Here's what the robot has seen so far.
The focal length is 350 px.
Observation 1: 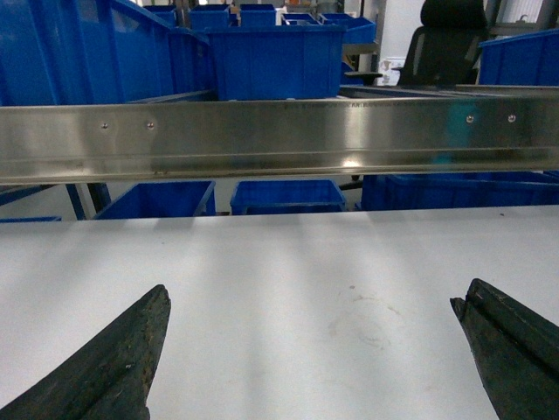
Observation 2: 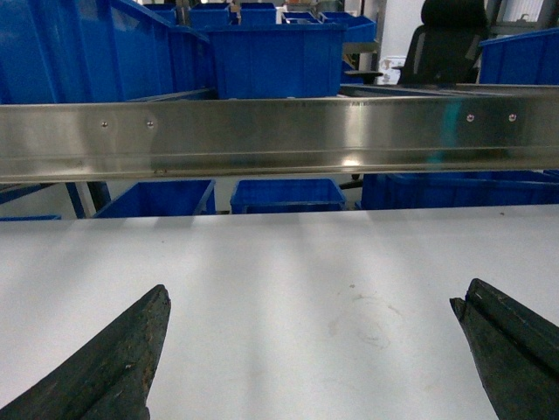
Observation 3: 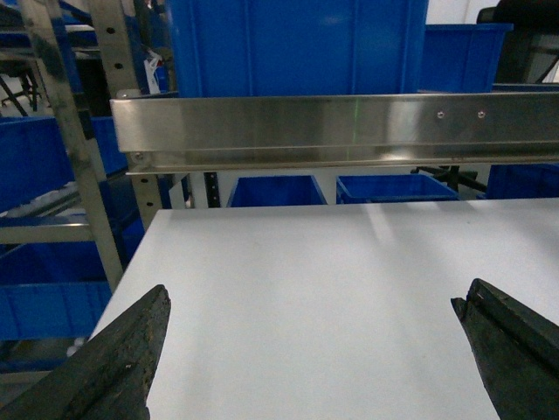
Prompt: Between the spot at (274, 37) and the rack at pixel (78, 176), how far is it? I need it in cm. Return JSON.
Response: {"value_cm": 42.2}

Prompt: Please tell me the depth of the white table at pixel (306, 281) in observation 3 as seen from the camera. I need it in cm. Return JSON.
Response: {"value_cm": 42.4}

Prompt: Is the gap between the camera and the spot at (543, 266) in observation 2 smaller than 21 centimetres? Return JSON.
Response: {"value": false}

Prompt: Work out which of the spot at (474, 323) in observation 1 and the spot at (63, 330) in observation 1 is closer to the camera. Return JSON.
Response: {"value": "spot at (474, 323) in observation 1"}

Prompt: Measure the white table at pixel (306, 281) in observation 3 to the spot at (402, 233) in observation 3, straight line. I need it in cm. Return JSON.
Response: {"value_cm": 17.5}

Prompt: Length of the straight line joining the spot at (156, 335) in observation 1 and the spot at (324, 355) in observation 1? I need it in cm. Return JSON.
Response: {"value_cm": 26.7}

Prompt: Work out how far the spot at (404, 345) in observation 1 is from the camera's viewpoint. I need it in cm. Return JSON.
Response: {"value_cm": 33.7}

